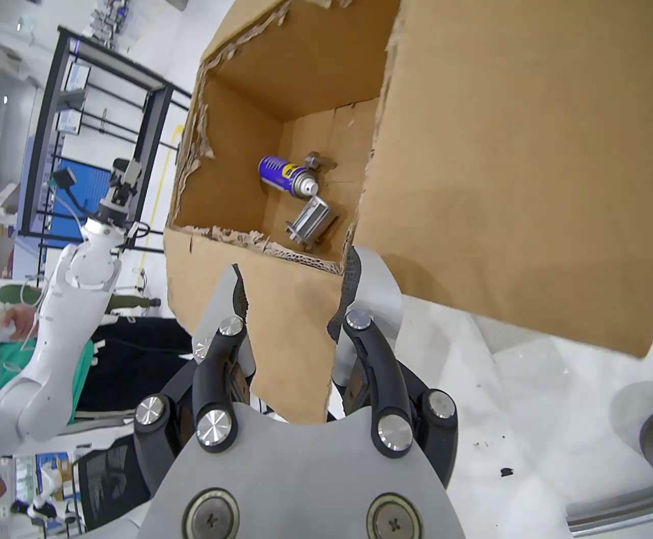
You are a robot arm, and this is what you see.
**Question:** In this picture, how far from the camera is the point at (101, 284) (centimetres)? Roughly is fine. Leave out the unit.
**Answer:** 50

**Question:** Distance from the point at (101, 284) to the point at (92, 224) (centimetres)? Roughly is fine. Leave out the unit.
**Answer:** 12

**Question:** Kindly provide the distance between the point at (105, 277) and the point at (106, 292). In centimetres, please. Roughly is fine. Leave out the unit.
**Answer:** 3

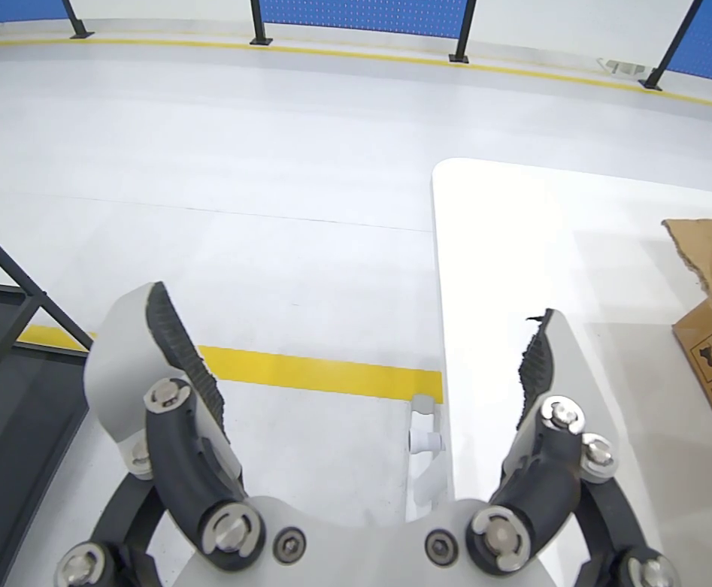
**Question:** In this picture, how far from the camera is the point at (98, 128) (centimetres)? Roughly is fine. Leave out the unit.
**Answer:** 170

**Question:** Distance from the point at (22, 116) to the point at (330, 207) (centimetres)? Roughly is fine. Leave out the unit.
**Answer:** 173

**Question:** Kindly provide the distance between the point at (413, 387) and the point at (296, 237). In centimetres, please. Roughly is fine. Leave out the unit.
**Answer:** 69

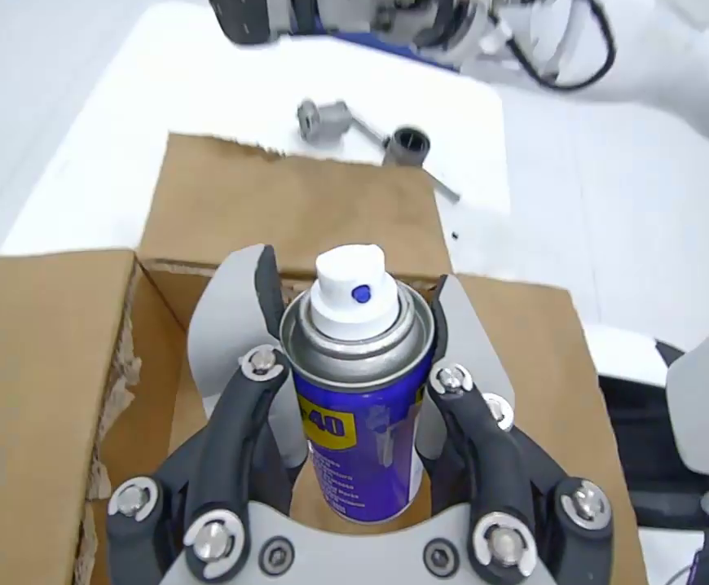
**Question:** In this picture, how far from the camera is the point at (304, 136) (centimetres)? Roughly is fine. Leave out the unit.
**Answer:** 55

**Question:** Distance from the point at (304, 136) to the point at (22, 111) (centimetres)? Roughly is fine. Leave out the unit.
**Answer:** 127

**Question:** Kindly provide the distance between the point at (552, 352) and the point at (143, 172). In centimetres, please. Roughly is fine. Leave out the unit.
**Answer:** 49

